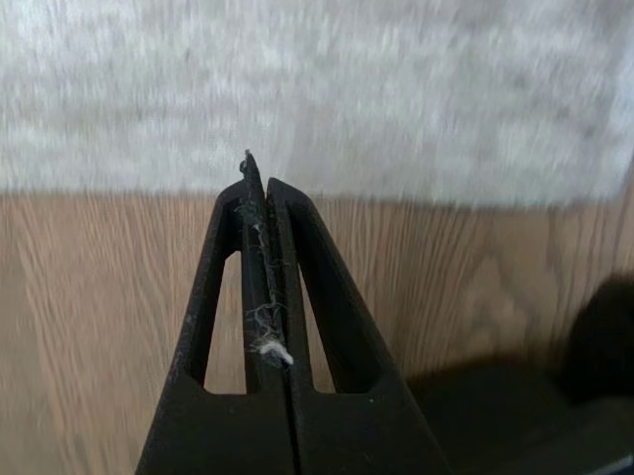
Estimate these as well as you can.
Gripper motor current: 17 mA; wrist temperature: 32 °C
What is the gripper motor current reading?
17 mA
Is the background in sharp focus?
No, it's blurry.
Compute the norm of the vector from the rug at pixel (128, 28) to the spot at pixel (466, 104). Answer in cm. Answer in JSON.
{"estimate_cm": 25.7}
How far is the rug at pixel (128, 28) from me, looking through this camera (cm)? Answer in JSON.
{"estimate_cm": 45.4}
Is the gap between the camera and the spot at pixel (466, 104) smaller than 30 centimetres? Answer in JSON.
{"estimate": false}
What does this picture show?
A black gripper with bits of pale fluff on its fingers points down over a wood-grain floor, with a greyish rug or cloth across the top and a blurry dark shape at the lower right.
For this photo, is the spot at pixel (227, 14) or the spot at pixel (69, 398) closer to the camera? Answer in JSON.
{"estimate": "spot at pixel (227, 14)"}
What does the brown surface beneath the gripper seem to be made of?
It seems to be wood, or something with a wood-grain finish.
